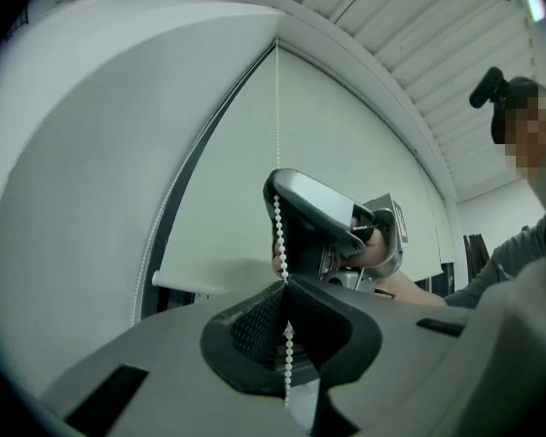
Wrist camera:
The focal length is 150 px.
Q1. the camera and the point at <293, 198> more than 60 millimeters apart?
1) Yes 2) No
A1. 1

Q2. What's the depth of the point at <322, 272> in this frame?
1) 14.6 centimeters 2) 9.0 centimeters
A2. 1

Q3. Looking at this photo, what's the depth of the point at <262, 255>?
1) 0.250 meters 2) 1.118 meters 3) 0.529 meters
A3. 1

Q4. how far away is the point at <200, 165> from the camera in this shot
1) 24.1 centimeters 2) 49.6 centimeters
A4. 1

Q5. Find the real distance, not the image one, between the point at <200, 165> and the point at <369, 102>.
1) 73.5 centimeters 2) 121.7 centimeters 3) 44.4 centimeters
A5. 2

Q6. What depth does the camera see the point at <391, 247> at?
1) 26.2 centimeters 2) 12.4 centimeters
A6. 2

